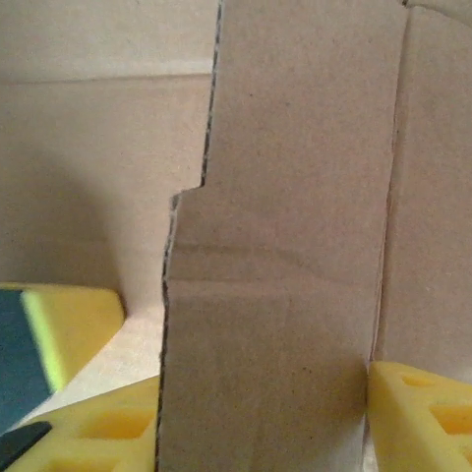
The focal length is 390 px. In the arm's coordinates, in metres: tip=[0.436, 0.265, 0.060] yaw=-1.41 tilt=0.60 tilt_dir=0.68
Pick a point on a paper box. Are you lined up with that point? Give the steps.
Paper box: at (284, 197)
Going straight down, the gripper lands at: (292, 383)
Error right in the image ≈ 0.006 m (measured parallel to the ground, though from here the point appears left of the landing spot)
Error up in the image ≈ 0.042 m
Image right, in the arm's axes = (cos(yaw), sin(yaw)) = (cos(-1.41), sin(-1.41)) = (0.160, -0.987)
Image up, in the arm's axes = (-sin(yaw), cos(yaw)) = (0.987, 0.160)
Move = error right × image right + error up × image up = 0.006 × (0.160, -0.987) + 0.042 × (0.987, 0.160) = (0.042, 0.001) m
Goal = tip + move = (0.436, 0.265) + (0.042, 0.001) = (0.478, 0.266) m
Distance to move = √(0.042² + 0.001²) = 0.042 m
Lined up (within 0.02 m)? 0.042 ≥ 0.02, so no
